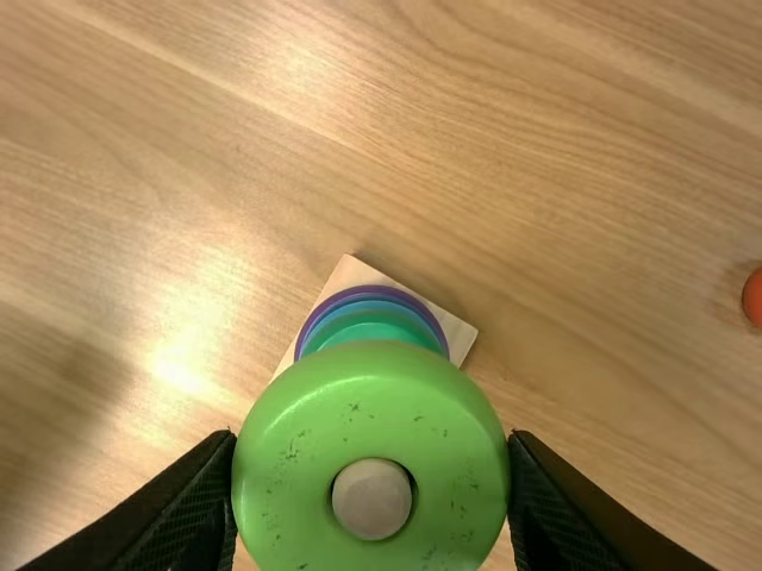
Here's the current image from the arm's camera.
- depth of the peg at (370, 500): 8.0 cm
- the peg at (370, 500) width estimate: 1.4 cm
